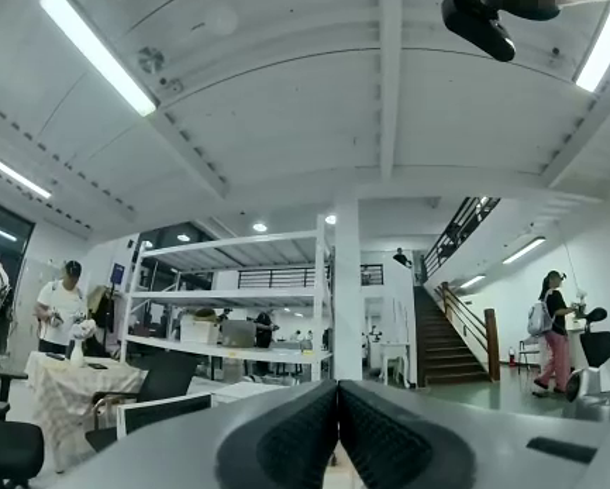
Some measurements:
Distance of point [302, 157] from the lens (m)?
Approximately 2.18 m

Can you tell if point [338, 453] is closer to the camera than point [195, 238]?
Yes

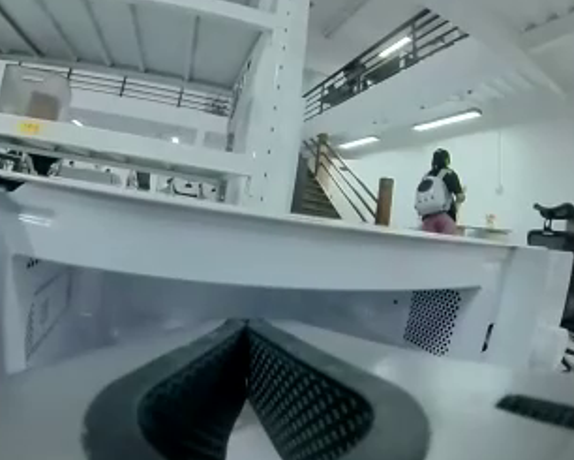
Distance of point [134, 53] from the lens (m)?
Approximately 0.86 m

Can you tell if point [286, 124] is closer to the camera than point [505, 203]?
Yes

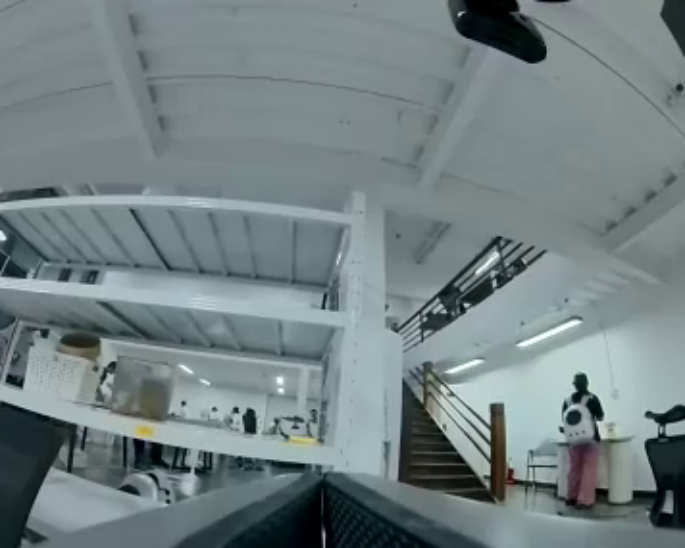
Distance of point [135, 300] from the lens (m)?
Approximately 0.82 m

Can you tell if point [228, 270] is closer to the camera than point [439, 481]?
Yes

